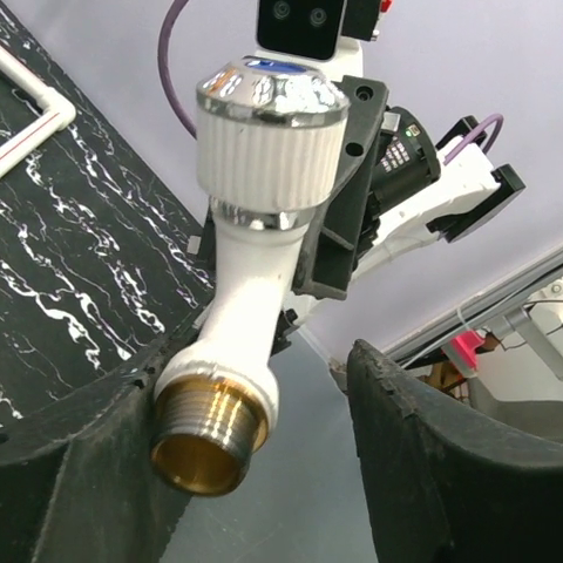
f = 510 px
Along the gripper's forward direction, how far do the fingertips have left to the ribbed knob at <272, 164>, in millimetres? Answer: 16 millimetres
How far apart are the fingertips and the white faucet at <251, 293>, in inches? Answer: 0.9 inches
